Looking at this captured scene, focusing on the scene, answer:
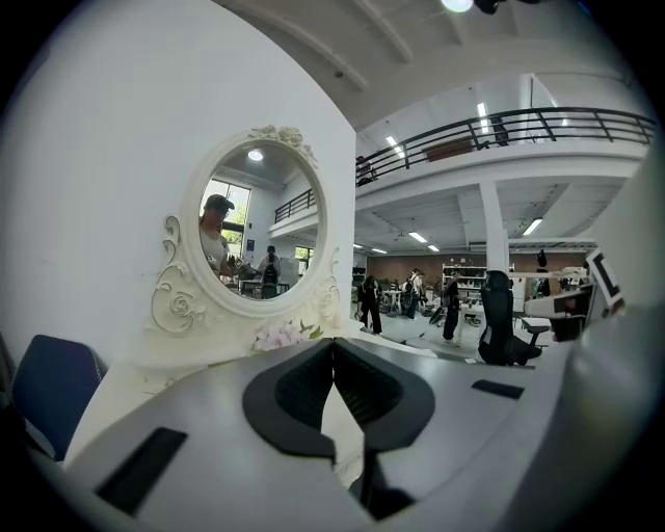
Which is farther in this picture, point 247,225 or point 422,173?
point 422,173

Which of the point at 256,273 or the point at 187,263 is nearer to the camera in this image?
the point at 187,263

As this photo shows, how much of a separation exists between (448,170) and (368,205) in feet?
5.049

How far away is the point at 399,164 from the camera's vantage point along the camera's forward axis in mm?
2672

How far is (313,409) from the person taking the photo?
7.5cm

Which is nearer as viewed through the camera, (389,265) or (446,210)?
(446,210)

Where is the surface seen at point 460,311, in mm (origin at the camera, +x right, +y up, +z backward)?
(2799, -1014, -2745)

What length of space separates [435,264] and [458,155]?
422.5 cm

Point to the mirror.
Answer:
[260,235]

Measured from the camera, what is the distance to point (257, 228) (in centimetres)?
49.6

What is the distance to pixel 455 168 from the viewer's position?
67.63 inches

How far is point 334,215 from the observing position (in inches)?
26.85

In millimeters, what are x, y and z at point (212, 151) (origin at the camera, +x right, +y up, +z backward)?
(-349, 335, -340)

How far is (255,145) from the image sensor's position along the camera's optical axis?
1.426 ft

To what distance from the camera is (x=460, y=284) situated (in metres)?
4.438

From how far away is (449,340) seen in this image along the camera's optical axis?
2.685 meters

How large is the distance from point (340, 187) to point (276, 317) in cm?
65.8

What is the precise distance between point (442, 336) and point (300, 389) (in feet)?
13.614

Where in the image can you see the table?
(129, 376)
